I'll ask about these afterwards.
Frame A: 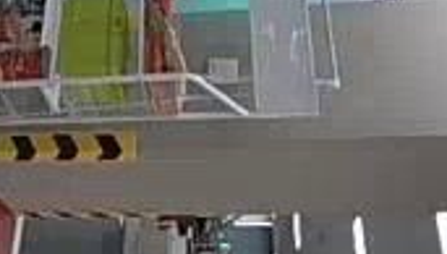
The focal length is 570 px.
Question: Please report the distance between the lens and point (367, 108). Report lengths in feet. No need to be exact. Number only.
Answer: 8

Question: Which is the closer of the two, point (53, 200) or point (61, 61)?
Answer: point (61, 61)

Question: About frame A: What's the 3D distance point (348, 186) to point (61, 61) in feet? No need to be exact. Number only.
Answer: 5

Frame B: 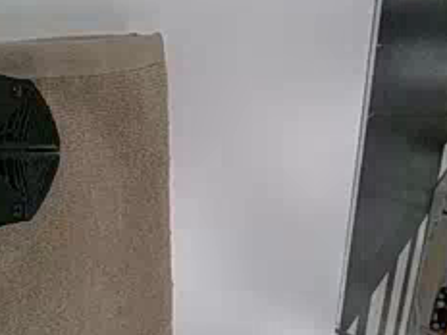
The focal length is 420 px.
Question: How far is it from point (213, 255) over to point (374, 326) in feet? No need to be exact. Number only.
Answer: 17

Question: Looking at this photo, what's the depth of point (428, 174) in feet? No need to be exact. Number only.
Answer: 19

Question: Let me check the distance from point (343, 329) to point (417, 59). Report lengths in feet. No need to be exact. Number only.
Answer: 9

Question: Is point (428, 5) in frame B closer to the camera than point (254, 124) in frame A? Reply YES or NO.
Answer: NO.

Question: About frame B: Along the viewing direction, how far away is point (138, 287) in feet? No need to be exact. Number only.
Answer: 1

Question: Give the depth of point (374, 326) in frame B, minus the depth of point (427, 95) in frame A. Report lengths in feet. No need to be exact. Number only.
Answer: 8

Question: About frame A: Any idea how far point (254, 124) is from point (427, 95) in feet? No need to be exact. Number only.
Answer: 2

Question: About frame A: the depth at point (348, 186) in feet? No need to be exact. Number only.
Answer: 9

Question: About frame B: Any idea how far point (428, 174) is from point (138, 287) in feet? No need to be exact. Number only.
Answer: 20

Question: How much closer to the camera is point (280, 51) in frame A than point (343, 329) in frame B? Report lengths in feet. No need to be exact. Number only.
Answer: 6

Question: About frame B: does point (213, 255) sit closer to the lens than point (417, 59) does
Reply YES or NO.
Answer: YES.

